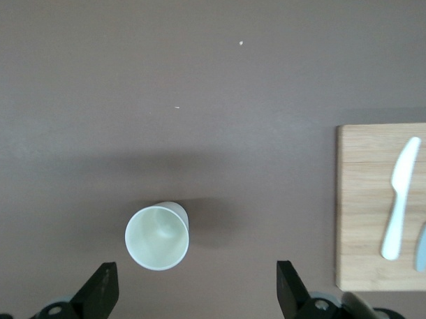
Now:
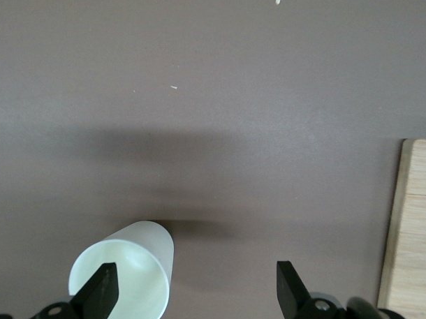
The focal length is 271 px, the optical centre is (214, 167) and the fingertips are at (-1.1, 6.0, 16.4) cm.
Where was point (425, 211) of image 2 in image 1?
[357, 173]
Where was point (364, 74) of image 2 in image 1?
[305, 84]
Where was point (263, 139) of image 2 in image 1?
[242, 136]
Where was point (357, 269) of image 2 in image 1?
[318, 220]
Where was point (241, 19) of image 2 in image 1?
[218, 56]
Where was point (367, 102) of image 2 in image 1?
[310, 103]
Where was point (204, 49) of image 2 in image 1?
[194, 79]
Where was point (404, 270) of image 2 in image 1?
[348, 216]
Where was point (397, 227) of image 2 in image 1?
[340, 187]
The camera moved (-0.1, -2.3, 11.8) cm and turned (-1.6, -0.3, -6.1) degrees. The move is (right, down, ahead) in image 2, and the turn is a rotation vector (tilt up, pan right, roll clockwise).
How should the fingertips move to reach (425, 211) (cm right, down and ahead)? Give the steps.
Match in image 1: (357, 173)
Lens distortion: small
Corrected for the turn = (357, 173) rotated by (1.6, 0.3, 6.1) degrees = (358, 181)
Shift in x = 358 - 425 = -67 px
Pixels from centre = 358 - 214 = 144 px
Depth = (focal length × move right - pixels from centre × move ahead) / shift = (271 × (-0.1) - 144 × 11.8) / (-67) = (-27.1 - 1699.2) / (-67) = -1726.3 / (-67) = 25.8 cm
Right of the camera ≈ 20.3 cm
Down from the camera ≈ 4.2 cm
Offset = (right, down, depth) - fingertips = (20.3, 4.2, 25.8) - (-1.1, 6.0, 16.4) = (21.4, -1.8, 9.4) cm
Would the fingertips close on that exact spot? no
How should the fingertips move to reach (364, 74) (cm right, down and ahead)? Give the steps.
Match in image 1: (305, 84)
Lens distortion: small
Corrected for the turn = (305, 84) rotated by (1.6, 0.3, 6.1) degrees = (316, 86)
Shift in x = 316 - 364 = -48 px
Pixels from centre = 316 - 214 = 102 px
Depth = (focal length × move right - pixels from centre × move ahead) / shift = (271 × (-0.1) - 102 × 11.8) / (-48) = (-27.1 - 1203.6) / (-48) = -1230.7 / (-48) = 25.6 cm
Right of the camera ≈ 14.3 cm
Down from the camera ≈ -8.9 cm
Offset = (right, down, depth) - fingertips = (14.3, -8.9, 25.6) - (-1.1, 6.0, 16.4) = (15.4, -14.9, 9.2) cm
Would the fingertips close on that exact spot? no
